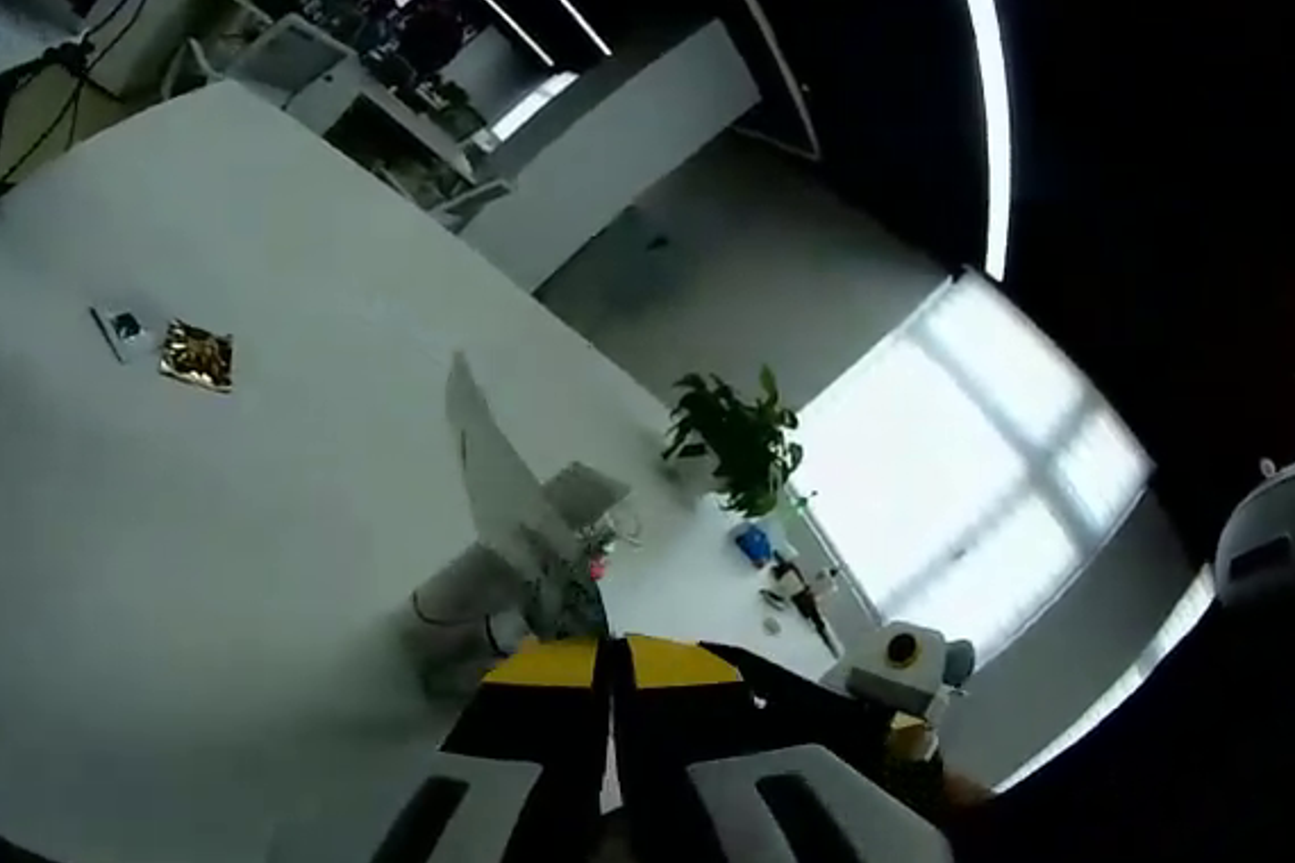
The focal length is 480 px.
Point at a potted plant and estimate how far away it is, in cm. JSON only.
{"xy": [730, 439], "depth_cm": 110.5}
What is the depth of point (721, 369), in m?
2.946
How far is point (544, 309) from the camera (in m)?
1.358
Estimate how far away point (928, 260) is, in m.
2.399
